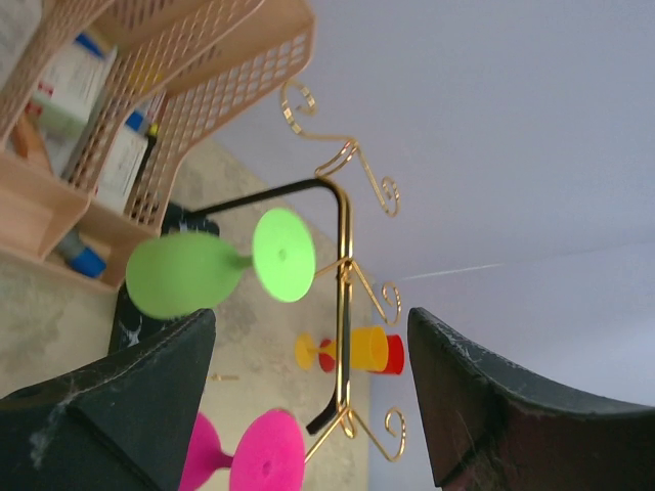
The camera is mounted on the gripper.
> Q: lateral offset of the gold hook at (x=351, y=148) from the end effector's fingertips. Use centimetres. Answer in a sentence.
The lateral move that lines the hand up with the gold hook at (x=351, y=148) is 3.2 cm right.
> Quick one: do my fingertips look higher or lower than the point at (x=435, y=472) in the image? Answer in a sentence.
The fingertips are higher in the image.
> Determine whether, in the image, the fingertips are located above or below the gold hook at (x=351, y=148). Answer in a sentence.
The fingertips appear below the gold hook at (x=351, y=148) in the image.
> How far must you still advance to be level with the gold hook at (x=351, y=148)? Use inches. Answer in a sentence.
Looking down the gripper's axis, the fingertips are behind the gold hook at (x=351, y=148) by 12.5 in.
